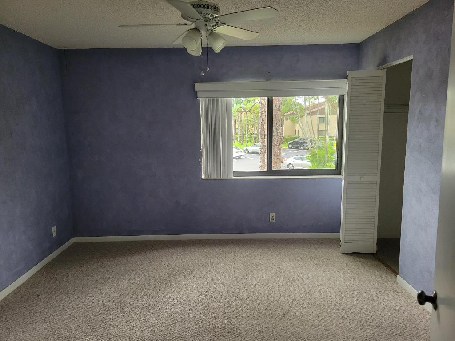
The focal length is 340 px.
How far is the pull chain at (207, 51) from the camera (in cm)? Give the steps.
Edges: (207, 27), (207, 71)
True size ~ 28.9 cm
Size in pixels = 71 - 27 = 44 px
Depth = focal length * true size / size in pixels = 340 * 28.9 / 44 = 223.3 cm
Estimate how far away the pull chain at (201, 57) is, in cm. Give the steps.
Edges: (201, 37), (201, 75)
True size ~ 25.1 cm
Size in pixels = 75 - 37 = 38 px
Depth = focal length * true size / size in pixels = 340 * 25.1 / 38 = 224.6 cm
